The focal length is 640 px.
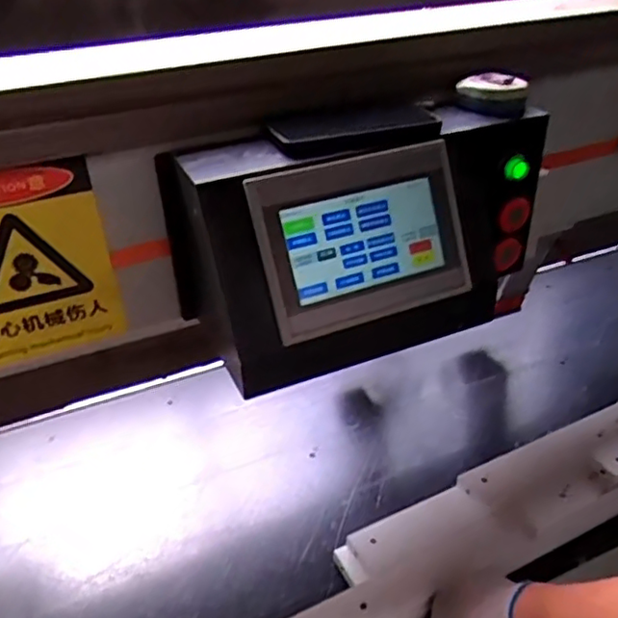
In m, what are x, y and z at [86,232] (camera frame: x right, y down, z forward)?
(-0.216, -0.074, 0.622)

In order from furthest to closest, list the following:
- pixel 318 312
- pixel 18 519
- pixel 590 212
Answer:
pixel 590 212, pixel 18 519, pixel 318 312

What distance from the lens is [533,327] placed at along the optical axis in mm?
1303

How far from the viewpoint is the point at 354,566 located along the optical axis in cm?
75.2

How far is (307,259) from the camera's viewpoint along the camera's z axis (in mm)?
587

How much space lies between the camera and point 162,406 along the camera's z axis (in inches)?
40.13

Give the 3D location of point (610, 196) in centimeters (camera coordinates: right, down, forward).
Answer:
(50.5, -18.8, 107.2)

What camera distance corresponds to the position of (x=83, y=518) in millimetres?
855

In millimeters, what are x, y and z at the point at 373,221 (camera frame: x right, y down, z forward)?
(62, -84, 617)

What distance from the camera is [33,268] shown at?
0.616 m

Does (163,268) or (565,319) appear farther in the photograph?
(565,319)

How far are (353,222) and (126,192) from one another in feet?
0.722

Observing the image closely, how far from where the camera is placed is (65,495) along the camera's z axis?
2.920 ft

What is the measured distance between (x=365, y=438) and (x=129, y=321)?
0.432 m

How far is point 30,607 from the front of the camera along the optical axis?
748 millimetres

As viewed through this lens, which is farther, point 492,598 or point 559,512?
point 559,512

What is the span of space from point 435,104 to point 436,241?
190 millimetres

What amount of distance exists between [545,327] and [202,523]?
0.842 meters

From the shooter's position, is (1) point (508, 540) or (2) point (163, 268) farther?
(1) point (508, 540)

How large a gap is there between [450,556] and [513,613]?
0.131m

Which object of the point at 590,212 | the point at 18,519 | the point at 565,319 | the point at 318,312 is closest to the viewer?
the point at 318,312

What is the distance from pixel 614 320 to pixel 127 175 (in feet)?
3.233

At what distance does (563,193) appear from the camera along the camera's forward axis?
0.979 meters
